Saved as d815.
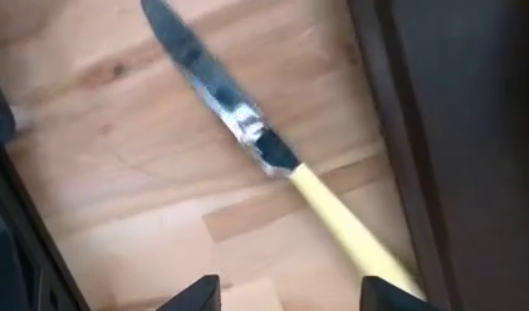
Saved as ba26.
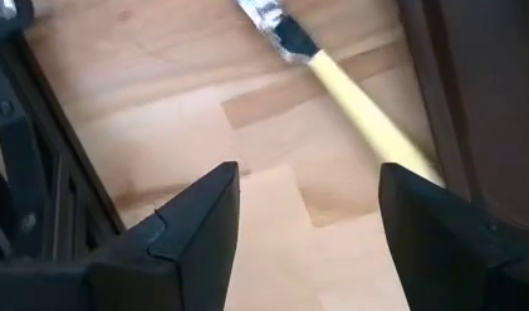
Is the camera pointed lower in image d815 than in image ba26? No.
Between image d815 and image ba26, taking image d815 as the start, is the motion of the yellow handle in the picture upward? Yes.
